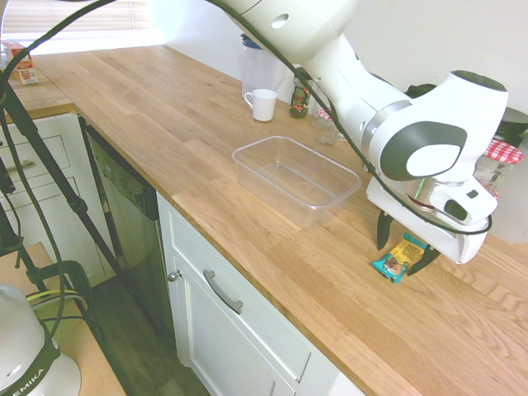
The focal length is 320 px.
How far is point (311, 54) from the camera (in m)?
0.280
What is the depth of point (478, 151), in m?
0.408
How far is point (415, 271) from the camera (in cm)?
56.5
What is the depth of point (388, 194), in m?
0.551
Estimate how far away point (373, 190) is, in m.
0.579
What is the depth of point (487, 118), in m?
0.380
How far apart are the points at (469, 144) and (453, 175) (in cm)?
4.9
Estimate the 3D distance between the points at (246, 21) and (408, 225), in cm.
42.4
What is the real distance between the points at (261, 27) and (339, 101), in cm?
22.1
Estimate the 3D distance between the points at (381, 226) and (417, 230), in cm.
8.1
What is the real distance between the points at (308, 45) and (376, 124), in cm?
17.0
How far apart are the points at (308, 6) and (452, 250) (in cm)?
41.4
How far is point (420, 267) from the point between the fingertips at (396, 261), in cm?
6.0
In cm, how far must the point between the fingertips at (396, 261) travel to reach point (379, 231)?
6.6
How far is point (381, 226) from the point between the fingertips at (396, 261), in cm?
7.5
